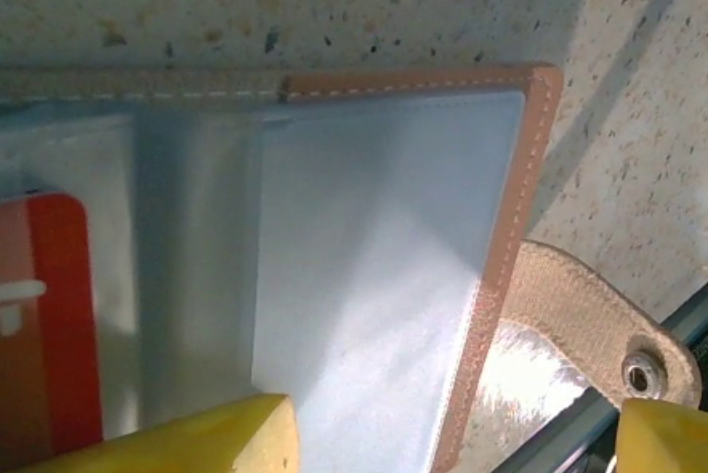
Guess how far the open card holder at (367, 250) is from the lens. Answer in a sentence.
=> From where the picture was taken, the open card holder at (367, 250) is about 101 mm away.
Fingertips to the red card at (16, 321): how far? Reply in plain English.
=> Straight-line range from the fingertips to the red card at (16, 321): 58 mm.
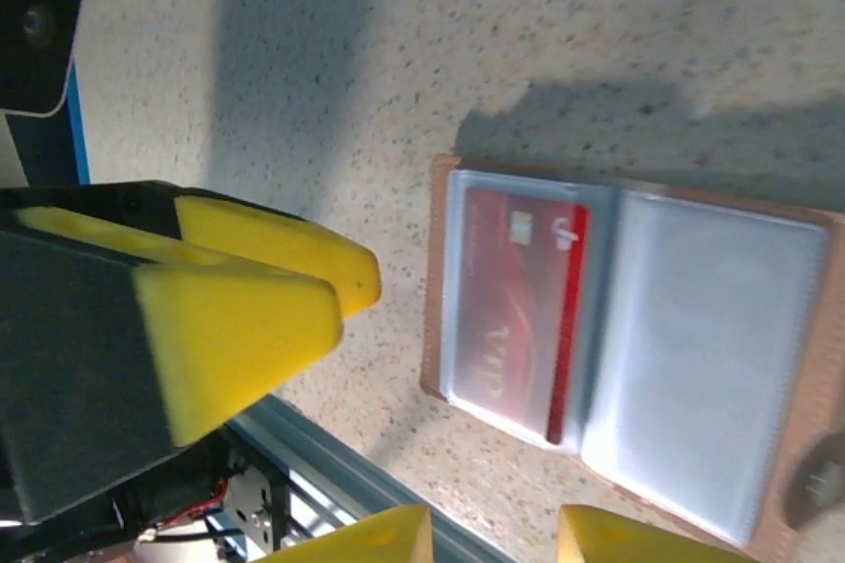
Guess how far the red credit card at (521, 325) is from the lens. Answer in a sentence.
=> From where the picture was taken, the red credit card at (521, 325) is about 211 mm away.
